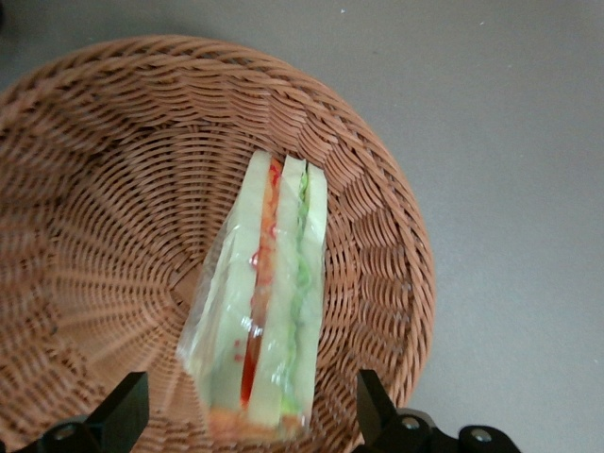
Q: What's the distance between the spot at (71, 110) and the spot at (431, 381), in cm?
A: 30.0cm.
Q: What distance is the spot at (71, 110) from the camera at, in cm?
A: 20.3cm.
Q: quick check: the spot at (217, 175) or the spot at (140, 415) closer to cam?
A: The spot at (140, 415).
Q: In this picture, how far from the camera is the spot at (565, 337), in cm?
A: 27.2cm.
Q: Given the spot at (476, 260) and the spot at (51, 166), return the one farther from the camera.
A: The spot at (476, 260).
